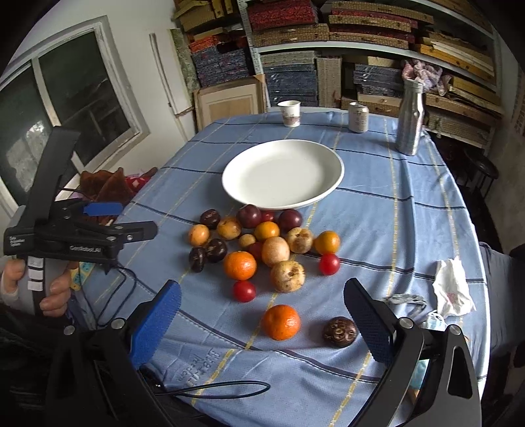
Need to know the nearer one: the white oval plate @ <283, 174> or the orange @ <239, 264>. The orange is closest.
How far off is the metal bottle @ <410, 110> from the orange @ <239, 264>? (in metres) roughly 0.532 metres
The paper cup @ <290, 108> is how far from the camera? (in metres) Roughly 0.576 metres.
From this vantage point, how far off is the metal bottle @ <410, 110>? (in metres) I'd estimate 0.346 metres.
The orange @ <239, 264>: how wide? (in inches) Best guess: 1.8 inches.
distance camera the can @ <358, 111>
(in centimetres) Somewhere near 48.5 centimetres.
